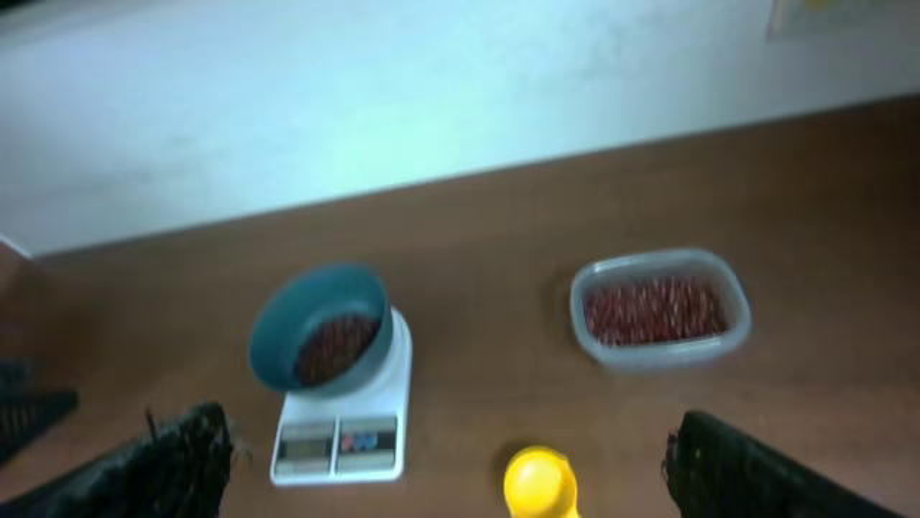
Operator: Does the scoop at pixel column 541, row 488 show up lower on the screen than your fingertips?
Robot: yes
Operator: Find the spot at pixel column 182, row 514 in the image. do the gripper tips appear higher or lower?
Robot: higher
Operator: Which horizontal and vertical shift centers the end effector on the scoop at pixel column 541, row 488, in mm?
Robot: right by 76 mm / down by 295 mm
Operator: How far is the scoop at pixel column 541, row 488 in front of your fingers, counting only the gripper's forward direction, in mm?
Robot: 227 mm
